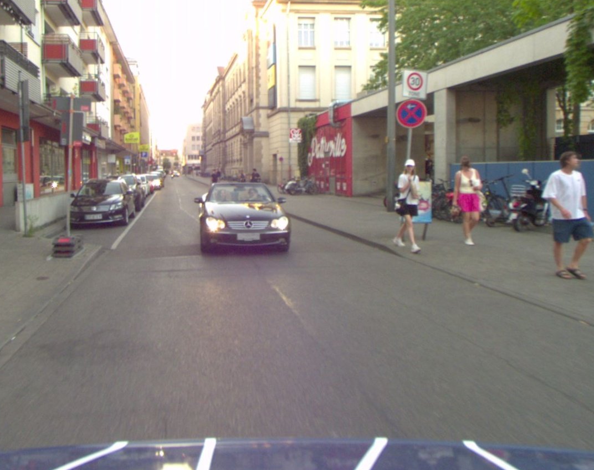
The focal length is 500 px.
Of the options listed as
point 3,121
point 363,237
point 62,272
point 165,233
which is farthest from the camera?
point 3,121

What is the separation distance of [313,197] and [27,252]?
20.2m

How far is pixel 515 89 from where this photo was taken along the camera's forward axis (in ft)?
53.4

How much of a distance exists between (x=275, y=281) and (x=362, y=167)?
20.1 meters

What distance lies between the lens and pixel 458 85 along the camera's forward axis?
56.6 ft

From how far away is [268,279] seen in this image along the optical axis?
804 centimetres

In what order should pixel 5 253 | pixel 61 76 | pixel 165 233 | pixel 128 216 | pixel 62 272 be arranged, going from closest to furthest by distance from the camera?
pixel 62 272
pixel 5 253
pixel 165 233
pixel 128 216
pixel 61 76

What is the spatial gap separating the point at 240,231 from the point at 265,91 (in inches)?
1744

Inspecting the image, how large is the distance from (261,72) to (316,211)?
115 feet

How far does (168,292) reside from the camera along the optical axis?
7.05m

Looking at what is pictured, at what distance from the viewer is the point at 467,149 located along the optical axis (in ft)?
61.9

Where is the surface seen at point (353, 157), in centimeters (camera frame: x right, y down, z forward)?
(269, -407, 2695)

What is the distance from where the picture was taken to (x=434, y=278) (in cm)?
869

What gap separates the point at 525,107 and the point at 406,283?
13.7 metres

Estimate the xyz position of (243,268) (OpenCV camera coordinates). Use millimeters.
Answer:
(-1002, 576, 8841)

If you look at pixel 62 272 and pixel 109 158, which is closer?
pixel 62 272

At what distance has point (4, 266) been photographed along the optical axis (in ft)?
27.4

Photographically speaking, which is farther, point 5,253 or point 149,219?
point 149,219

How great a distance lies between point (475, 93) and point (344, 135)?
438 inches

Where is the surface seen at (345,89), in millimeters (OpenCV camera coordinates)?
(4183, -13744, 47785)

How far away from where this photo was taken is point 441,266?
9.52 metres

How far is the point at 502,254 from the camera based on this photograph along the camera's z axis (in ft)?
34.1

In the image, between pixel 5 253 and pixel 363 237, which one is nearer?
pixel 5 253
